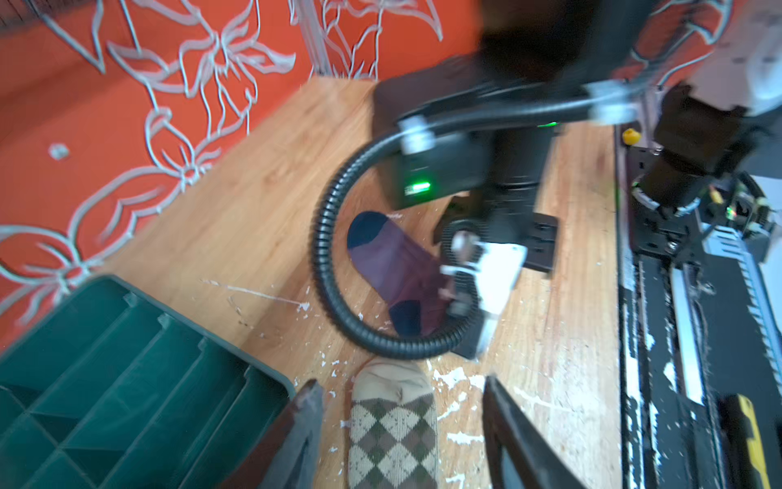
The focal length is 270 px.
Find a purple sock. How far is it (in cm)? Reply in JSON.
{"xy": [397, 267], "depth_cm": 36.5}
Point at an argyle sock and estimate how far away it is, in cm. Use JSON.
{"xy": [392, 457], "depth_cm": 24.2}
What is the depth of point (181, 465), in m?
0.269
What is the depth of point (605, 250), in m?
0.344
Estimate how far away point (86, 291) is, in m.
0.302
